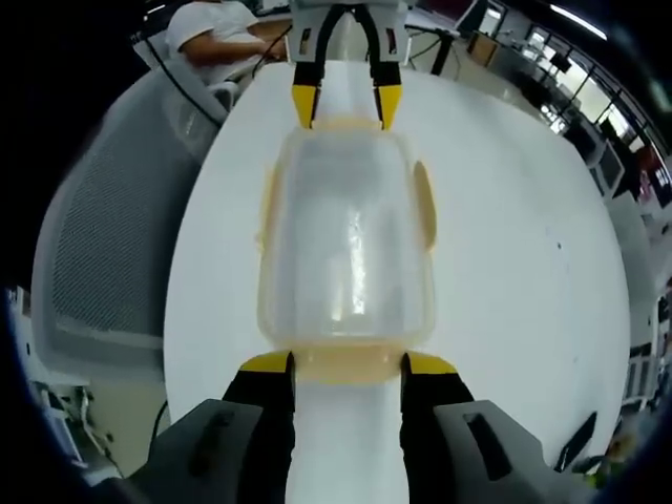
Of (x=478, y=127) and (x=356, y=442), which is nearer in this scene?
(x=356, y=442)

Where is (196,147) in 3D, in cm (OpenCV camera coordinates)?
(-23.4, -17.1, 26.3)

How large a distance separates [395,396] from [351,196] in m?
0.19

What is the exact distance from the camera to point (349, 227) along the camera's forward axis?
19.1 centimetres

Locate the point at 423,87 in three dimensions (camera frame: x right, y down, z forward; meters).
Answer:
(0.176, -0.376, 0.368)

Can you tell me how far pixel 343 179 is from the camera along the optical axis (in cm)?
20.5

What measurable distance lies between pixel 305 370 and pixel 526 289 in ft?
0.94

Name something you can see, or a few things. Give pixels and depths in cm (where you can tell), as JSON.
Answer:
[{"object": "white shirt", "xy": [194, 22]}, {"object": "container", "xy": [347, 242], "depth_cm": 18.7}, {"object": "chair", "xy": [116, 221]}]

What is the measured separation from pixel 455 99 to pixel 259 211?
48.3 cm

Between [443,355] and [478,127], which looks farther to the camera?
[478,127]

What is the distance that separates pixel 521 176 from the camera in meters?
0.30

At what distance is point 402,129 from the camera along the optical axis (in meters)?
0.30

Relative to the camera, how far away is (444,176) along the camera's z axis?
10.61 inches

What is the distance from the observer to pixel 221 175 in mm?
249

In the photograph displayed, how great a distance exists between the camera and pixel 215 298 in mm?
197

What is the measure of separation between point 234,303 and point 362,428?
0.17 m

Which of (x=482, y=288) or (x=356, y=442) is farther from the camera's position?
(x=482, y=288)

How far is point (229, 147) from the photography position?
0.27 m
